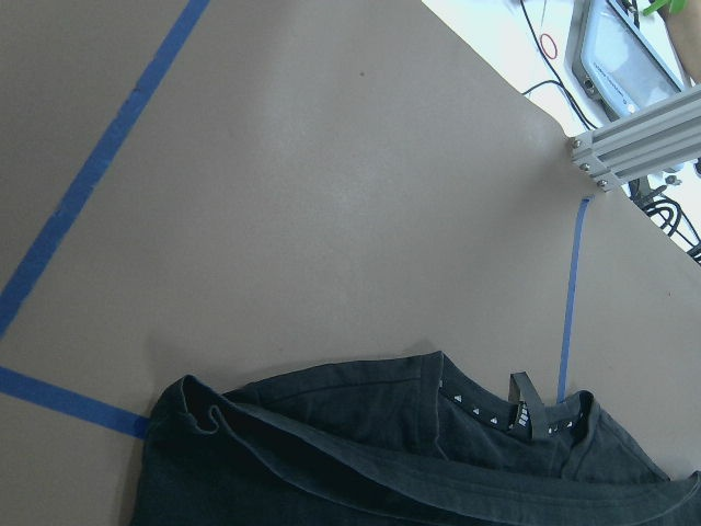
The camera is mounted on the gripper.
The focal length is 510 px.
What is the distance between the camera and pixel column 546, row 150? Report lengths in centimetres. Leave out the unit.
51.2
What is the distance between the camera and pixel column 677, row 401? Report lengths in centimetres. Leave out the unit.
55.3
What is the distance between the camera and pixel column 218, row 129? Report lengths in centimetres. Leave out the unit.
31.1
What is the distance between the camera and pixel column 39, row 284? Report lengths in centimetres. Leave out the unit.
24.0
